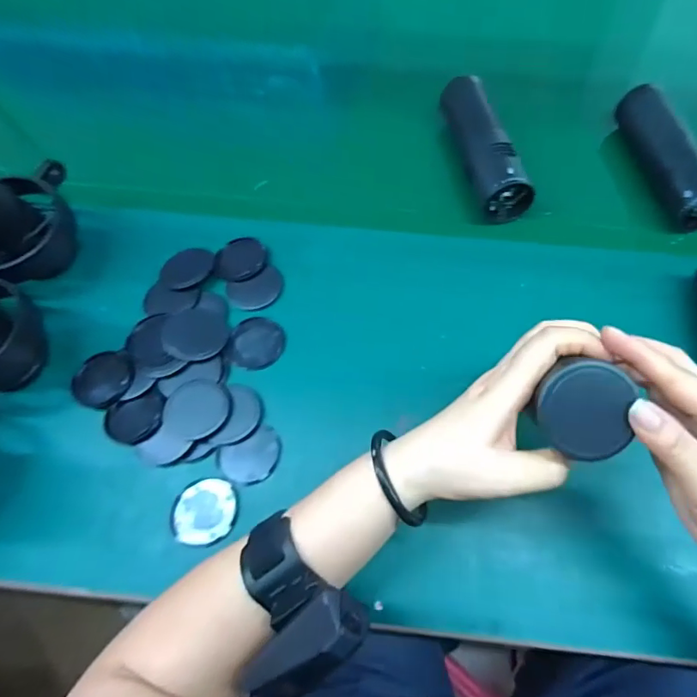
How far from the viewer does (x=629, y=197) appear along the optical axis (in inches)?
21.05

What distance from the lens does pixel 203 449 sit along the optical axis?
1.418ft

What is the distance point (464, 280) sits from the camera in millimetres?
523

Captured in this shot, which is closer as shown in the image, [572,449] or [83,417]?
[572,449]

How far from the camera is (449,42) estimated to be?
1812 mm

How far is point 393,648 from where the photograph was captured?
50.0 centimetres

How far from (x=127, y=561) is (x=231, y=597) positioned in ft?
0.45

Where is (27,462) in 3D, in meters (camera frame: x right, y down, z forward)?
(-0.254, 0.092, 0.461)

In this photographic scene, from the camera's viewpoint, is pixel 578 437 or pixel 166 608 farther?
pixel 166 608

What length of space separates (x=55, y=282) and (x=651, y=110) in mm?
614

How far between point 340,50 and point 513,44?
661mm

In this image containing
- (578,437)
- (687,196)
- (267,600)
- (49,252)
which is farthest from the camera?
(49,252)

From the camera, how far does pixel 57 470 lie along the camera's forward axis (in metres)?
0.46

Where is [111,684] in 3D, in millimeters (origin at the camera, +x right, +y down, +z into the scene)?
(-118, 176, 288)

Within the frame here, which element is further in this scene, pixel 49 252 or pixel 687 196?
pixel 49 252

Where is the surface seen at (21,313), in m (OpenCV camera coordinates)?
(-0.258, -0.030, 0.457)

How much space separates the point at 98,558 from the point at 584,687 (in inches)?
18.83

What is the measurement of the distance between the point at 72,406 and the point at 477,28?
6.385 ft

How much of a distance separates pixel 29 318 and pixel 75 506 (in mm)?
162

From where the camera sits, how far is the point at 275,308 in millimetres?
476

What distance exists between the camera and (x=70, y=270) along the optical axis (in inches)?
20.85

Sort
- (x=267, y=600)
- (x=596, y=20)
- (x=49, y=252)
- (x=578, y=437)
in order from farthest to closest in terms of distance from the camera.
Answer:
(x=596, y=20) → (x=49, y=252) → (x=267, y=600) → (x=578, y=437)

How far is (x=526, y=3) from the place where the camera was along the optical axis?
1.66m
